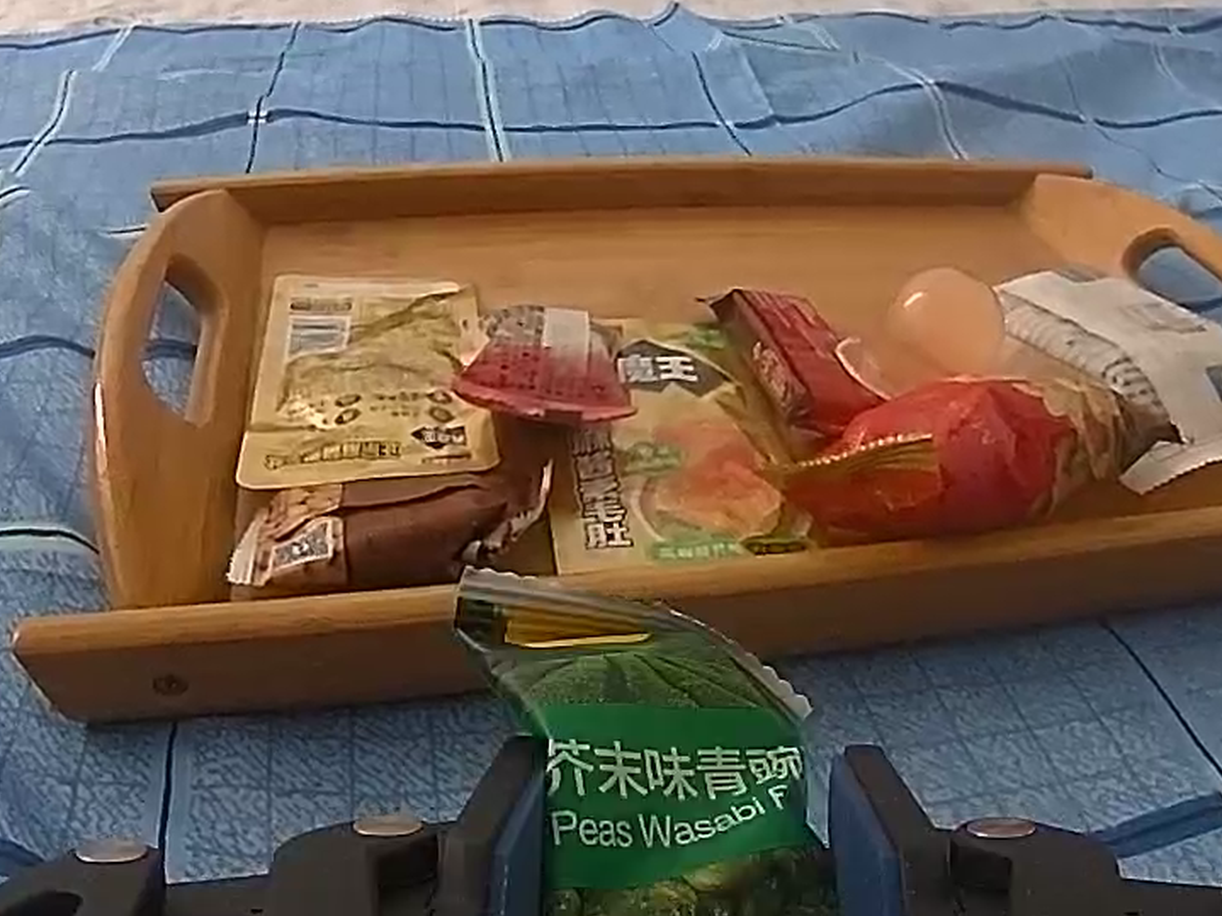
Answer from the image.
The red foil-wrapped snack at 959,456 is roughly 3.6cm across.
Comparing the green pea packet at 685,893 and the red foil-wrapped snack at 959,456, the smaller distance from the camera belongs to the green pea packet.
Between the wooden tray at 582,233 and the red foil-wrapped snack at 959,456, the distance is 22.1cm.
